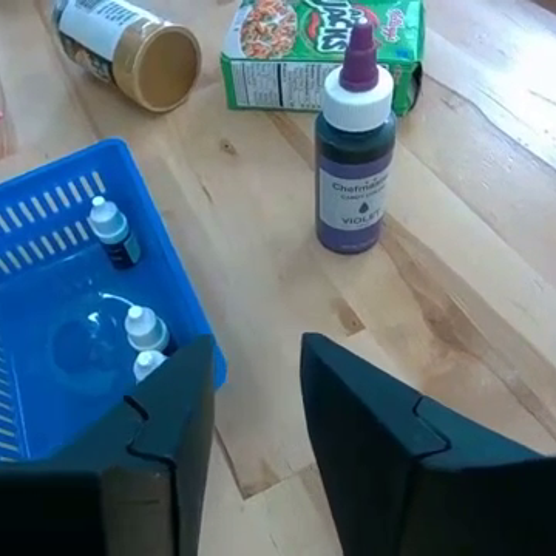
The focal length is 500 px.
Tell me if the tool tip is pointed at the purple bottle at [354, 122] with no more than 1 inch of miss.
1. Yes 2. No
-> 2. No
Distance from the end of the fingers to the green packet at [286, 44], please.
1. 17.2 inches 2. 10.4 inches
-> 2. 10.4 inches
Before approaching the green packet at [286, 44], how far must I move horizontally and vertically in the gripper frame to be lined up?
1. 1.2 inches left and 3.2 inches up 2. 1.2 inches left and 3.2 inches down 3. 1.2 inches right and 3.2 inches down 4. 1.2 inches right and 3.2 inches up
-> 4. 1.2 inches right and 3.2 inches up
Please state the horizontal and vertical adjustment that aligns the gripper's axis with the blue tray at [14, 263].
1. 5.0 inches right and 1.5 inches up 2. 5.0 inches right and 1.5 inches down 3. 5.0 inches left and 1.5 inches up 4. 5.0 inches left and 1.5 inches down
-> 4. 5.0 inches left and 1.5 inches down
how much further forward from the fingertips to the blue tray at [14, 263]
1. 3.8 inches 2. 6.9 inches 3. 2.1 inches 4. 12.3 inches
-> 2. 6.9 inches
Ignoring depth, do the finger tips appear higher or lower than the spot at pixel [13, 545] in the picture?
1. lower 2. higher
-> 2. higher
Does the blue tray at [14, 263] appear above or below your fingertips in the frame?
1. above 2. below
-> 1. above
